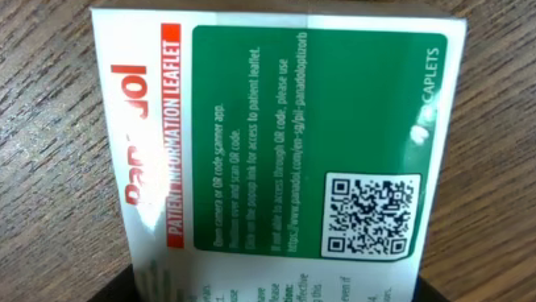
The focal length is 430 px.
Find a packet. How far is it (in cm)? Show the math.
Location: (277, 95)
Endpoints: (115, 172), (437, 172)
Size in the image = 437 − 115 = 322 px
Real size ≈ 4.8 cm
Distance = focal length × real size ÷ size in the image = 430 × 4.8 ÷ 322 = 6.4 cm
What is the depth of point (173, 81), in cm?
6.1
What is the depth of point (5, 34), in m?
0.086
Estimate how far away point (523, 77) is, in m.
0.084
